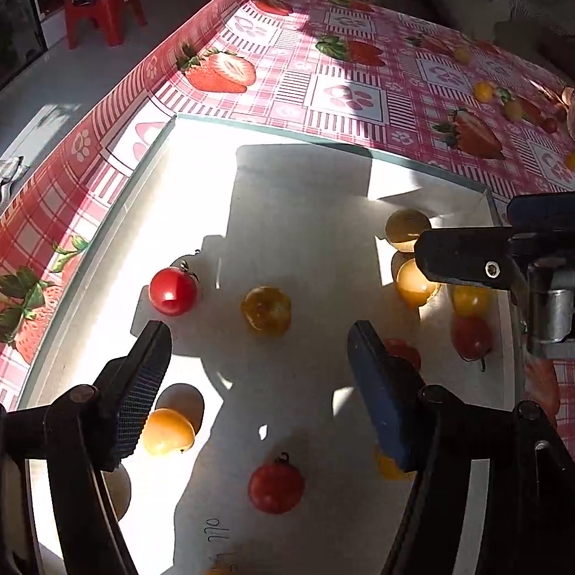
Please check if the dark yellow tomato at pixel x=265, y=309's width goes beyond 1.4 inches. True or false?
False
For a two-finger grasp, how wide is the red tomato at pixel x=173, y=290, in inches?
0.9 inches
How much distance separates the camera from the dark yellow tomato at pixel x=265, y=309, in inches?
5.8 inches
